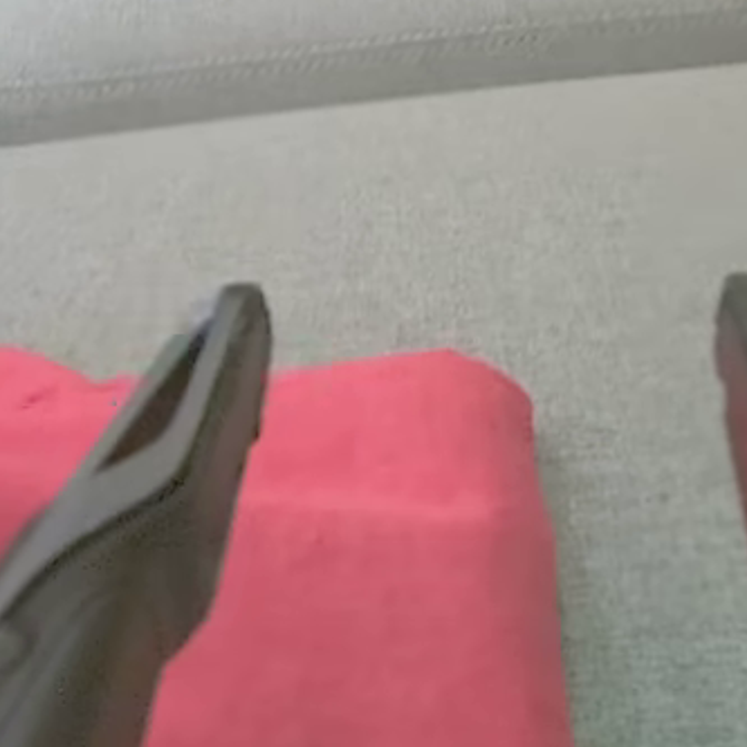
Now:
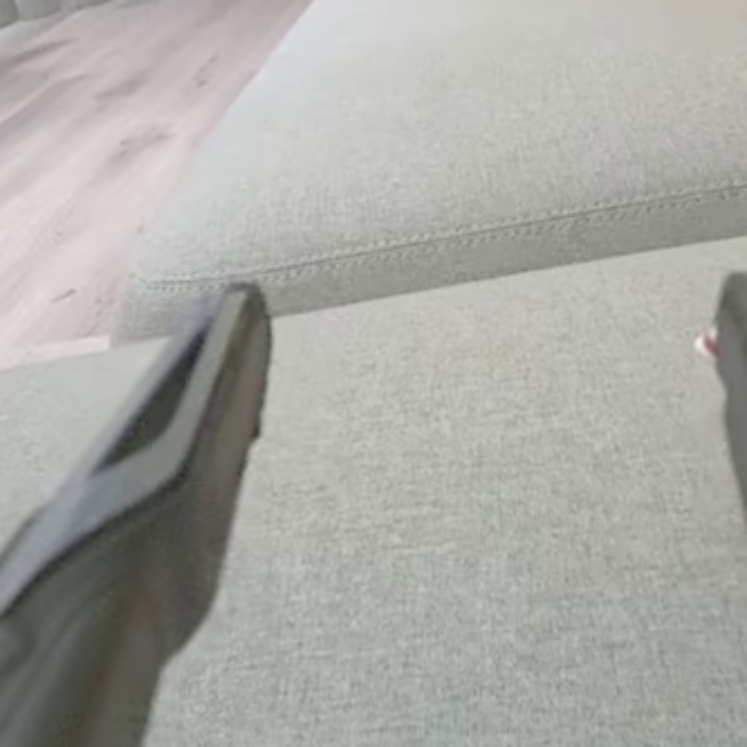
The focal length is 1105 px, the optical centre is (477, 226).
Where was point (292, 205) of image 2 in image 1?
[109, 10]
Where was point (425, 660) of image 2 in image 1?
hidden
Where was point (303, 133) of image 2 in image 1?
out of view
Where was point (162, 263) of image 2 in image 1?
out of view
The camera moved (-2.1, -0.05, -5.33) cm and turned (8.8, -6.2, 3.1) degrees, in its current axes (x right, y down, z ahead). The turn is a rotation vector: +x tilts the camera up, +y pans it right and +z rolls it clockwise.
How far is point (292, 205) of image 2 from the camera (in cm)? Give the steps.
In image 1: (109, 10)
Lens distortion: small
Without the rotation = (109, 10) rotated by (-8.8, 6.2, -3.1) degrees = (237, 202)
Parallax in x = 237 - 292 = -55 px
Pixels from centre = 237 - 477 = -240 px
Depth = (focal length · move right - pixels from centre · move ahead) / parallax = (1105 · (-2.1) - (-240) · (-5.33)) / (-55) = (-2320.5 - 1279.2) / (-55) = -3599.7 / (-55) = 65.4 cm
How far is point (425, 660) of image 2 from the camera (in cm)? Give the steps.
In image 1: hidden, so can't triangulate
Depth ≈ 25.6 cm
